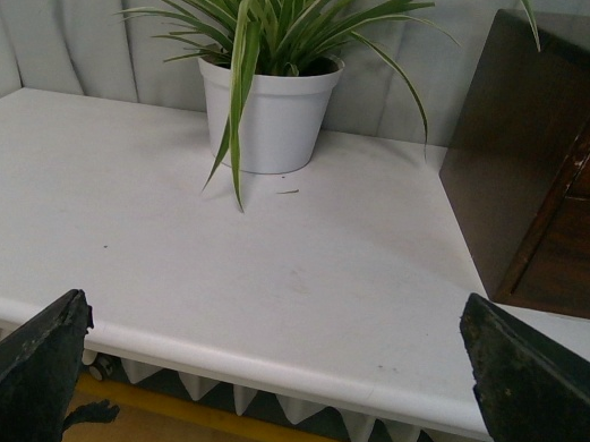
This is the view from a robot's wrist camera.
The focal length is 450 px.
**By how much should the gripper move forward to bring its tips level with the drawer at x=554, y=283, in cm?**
Roughly 21.7 cm.

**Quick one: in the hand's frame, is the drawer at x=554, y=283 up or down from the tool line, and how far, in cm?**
Shift 16.3 cm down.

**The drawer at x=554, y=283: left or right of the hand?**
Confirmed: right.

